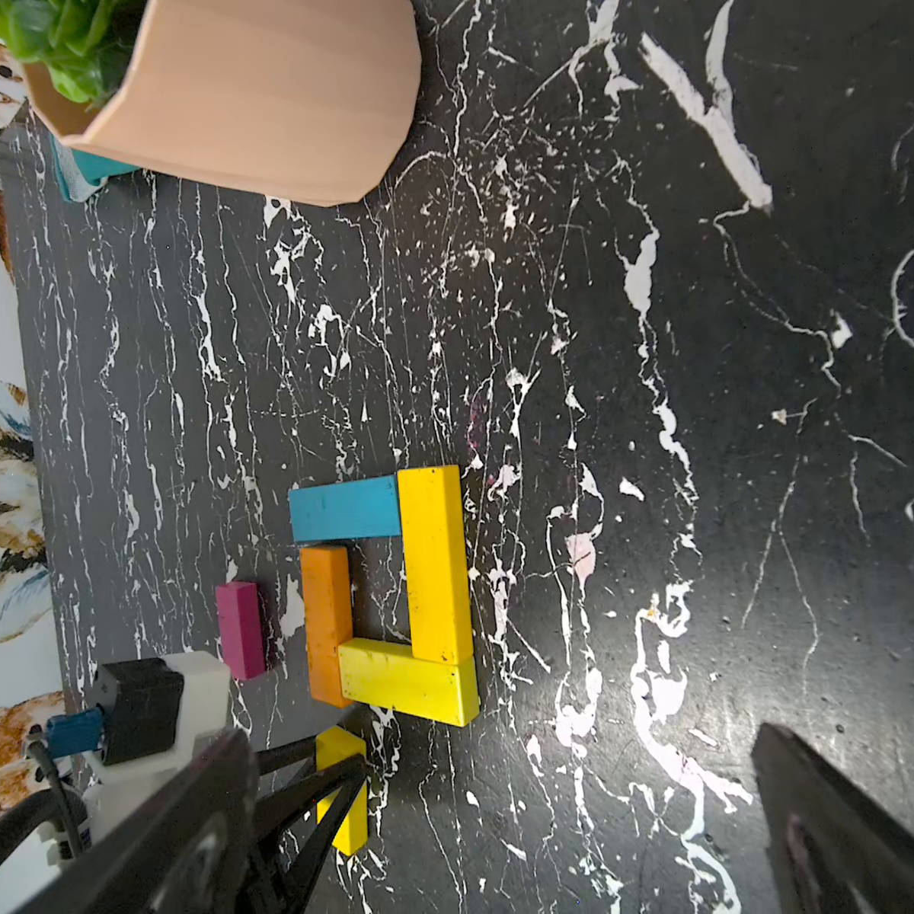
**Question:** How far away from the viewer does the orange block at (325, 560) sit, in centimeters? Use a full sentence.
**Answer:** The distance from the camera to the orange block at (325, 560) is 29.7 centimeters.

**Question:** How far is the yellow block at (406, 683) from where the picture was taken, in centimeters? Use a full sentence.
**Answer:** The yellow block at (406, 683) has a depth from the camera of 26.7 centimeters.

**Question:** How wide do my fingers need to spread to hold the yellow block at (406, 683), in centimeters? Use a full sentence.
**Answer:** To fit around the yellow block at (406, 683), the fingers should spread 3.0 centimeters.

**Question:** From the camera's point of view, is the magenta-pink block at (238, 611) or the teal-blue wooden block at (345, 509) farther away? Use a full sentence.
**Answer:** Seen from the camera, of the teal-blue wooden block at (345, 509) and the magenta-pink block at (238, 611) the further one is the magenta-pink block.

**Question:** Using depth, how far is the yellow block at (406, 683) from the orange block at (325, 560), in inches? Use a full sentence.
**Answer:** Measured in 3D, the distance from the yellow block at (406, 683) to the orange block at (325, 560) is 3.2 inches.

